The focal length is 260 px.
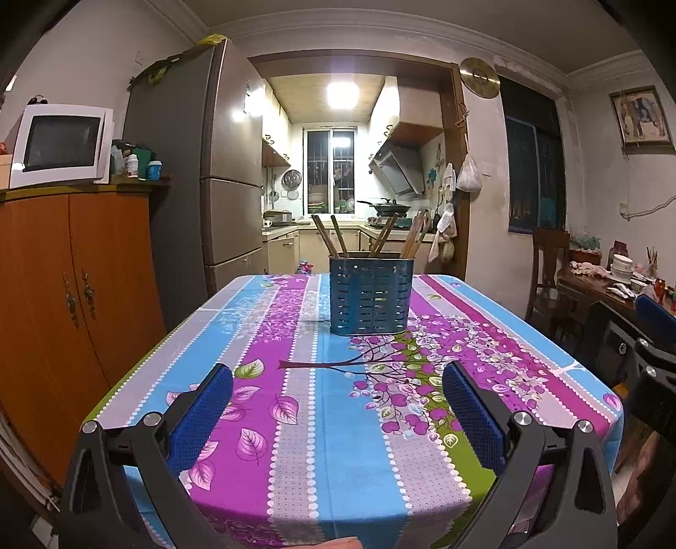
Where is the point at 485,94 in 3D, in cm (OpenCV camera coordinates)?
(108.0, -140.8, 126.5)

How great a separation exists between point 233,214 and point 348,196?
291.3 centimetres

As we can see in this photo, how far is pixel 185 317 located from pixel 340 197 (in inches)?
124.69

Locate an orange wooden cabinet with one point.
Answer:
(76,296)

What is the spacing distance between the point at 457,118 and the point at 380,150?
120.3 cm

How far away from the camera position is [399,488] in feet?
0.57

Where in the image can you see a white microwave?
[59,144]

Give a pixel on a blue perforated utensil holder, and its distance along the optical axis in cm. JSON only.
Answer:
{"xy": [371, 294], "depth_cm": 44.5}

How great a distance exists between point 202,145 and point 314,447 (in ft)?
3.50

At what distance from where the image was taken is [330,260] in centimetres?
44.8

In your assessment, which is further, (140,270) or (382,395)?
(140,270)

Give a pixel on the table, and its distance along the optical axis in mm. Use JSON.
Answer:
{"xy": [296, 422], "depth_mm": 262}

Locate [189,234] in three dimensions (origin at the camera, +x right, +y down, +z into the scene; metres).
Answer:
(-0.597, -0.217, 0.920)

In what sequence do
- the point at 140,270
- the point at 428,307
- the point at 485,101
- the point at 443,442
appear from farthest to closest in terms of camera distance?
the point at 485,101 → the point at 140,270 → the point at 428,307 → the point at 443,442

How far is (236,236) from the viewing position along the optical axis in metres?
1.12

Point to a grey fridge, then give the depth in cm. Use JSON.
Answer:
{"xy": [203, 182], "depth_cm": 86.2}

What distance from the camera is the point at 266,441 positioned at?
231 millimetres

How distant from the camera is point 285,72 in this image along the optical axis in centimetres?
142.5

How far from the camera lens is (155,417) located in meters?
0.06

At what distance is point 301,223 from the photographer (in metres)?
3.43

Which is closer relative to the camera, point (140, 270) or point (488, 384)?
point (488, 384)

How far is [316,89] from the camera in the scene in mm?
2209
